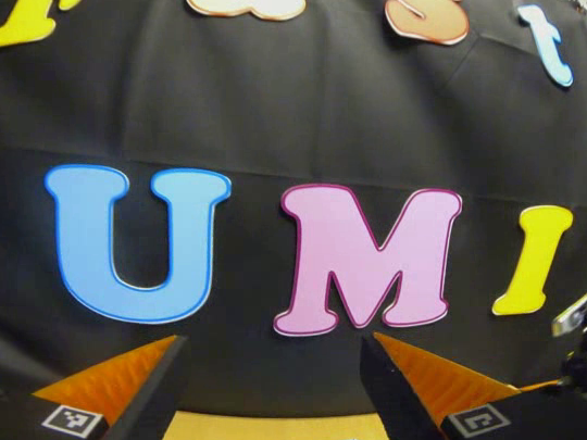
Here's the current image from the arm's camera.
In this image, the depth of point (177, 117) is roughly 53 cm.
Along the camera's viewing axis, the wooden table at (234, 431) is 64 cm out.
The scene depth at point (326, 439) is 63 cm.
In the real scene, the wooden table at (234, 431) and point (177, 117) are separated by 74 cm, point to point.
The actual distance between point (219, 99) and point (40, 58) is close to 38 cm.
Point (133, 313) is at a depth of 56 cm.
